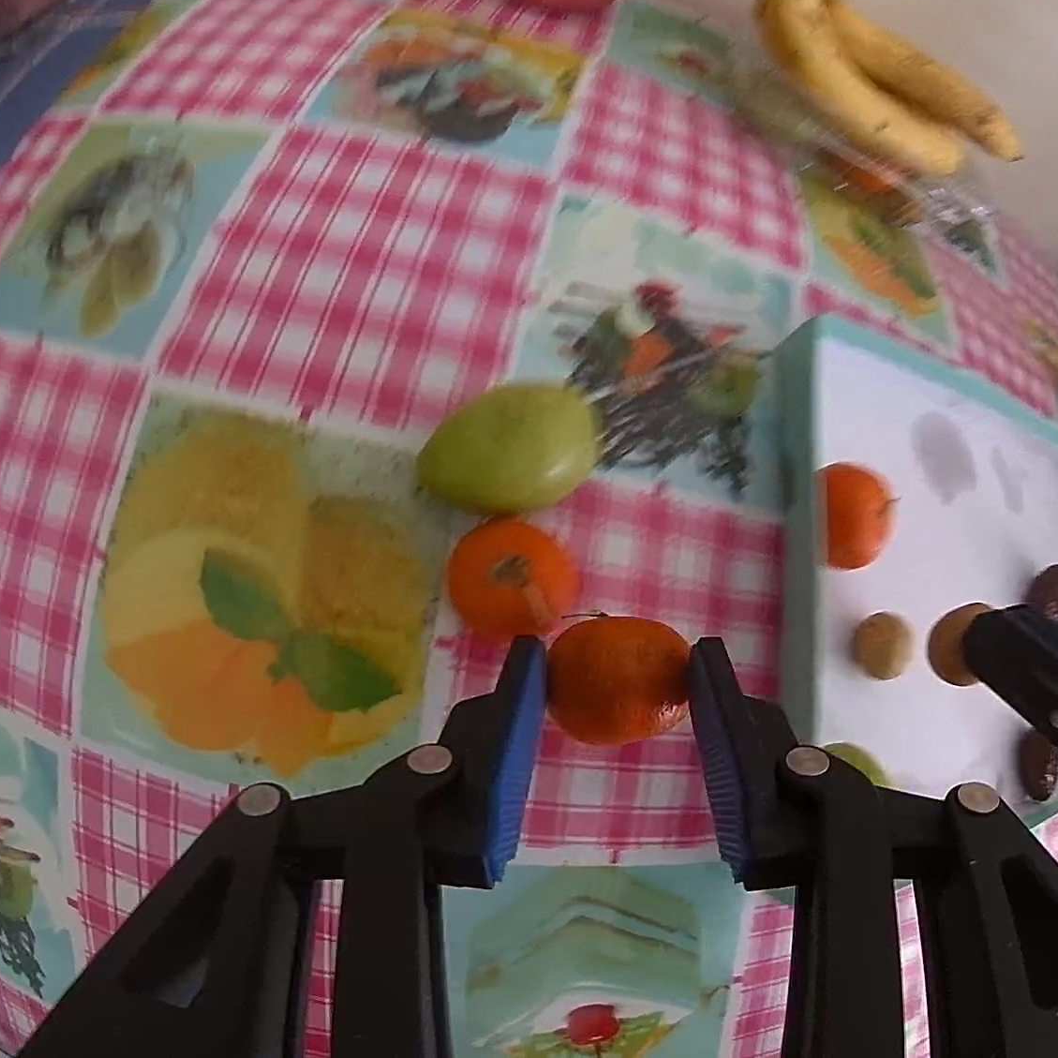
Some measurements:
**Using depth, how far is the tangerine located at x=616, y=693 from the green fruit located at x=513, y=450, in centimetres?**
7.1

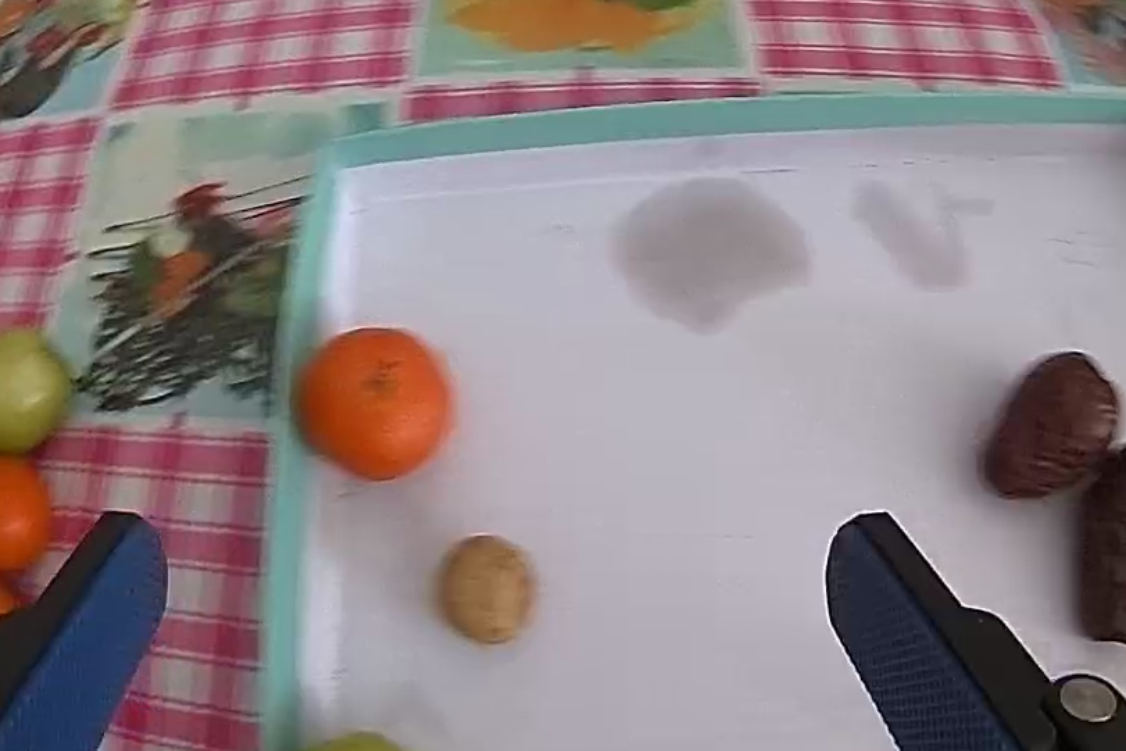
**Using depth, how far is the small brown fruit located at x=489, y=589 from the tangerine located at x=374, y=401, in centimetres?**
5.3

